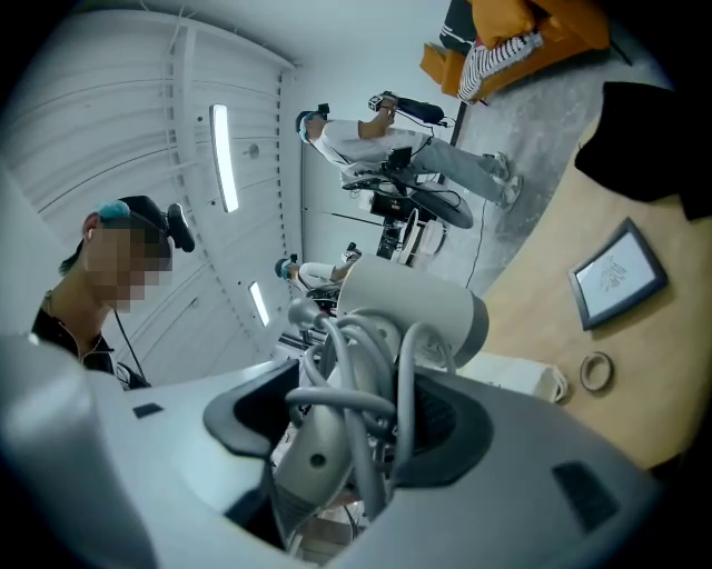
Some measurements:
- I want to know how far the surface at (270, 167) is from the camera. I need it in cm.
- about 243 cm
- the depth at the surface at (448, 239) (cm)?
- about 172 cm
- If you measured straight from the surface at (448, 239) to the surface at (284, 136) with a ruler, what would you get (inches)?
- about 123 in
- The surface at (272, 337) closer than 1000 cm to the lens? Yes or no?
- yes
